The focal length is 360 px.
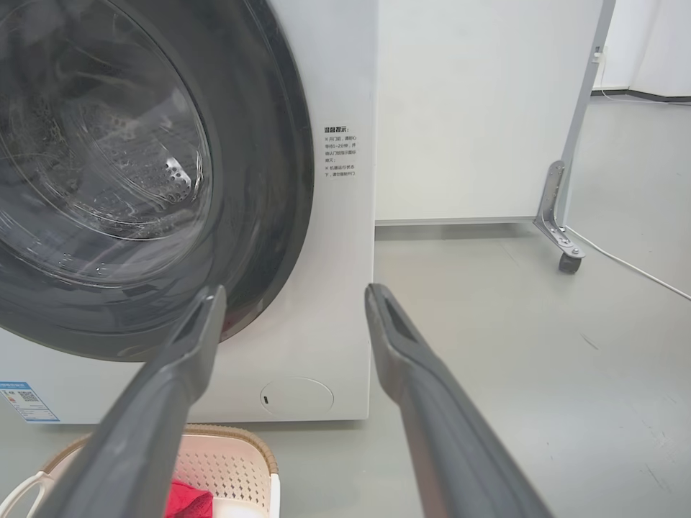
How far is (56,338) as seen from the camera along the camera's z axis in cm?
39.3

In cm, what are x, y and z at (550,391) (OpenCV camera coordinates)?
(35.1, 22.8, 62.4)

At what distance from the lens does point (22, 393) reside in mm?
482

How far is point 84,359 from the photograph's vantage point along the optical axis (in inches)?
17.60

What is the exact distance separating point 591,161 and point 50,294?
1891 millimetres

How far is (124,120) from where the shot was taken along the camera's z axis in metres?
0.35

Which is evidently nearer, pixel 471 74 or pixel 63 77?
pixel 63 77

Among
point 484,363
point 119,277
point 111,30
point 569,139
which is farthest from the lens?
point 569,139

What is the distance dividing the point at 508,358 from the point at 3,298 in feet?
2.61

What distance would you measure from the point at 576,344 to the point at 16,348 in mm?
950

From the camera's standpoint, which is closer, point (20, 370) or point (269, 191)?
point (269, 191)

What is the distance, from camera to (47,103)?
13.25 inches

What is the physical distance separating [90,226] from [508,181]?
3.051 feet

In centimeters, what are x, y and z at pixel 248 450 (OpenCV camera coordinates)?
(-11.8, 23.7, 41.3)

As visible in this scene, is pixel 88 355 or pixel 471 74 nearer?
pixel 88 355

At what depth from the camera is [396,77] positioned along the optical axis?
0.82 metres

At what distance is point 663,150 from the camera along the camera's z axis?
169.2 cm

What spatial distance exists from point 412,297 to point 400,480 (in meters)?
0.45

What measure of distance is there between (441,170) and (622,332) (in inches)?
20.46

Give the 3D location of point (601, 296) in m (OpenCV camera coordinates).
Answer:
(0.579, 0.086, 0.850)

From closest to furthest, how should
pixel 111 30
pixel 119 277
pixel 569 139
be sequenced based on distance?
pixel 111 30 → pixel 119 277 → pixel 569 139

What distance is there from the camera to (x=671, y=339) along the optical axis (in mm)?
722

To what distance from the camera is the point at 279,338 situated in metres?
0.45
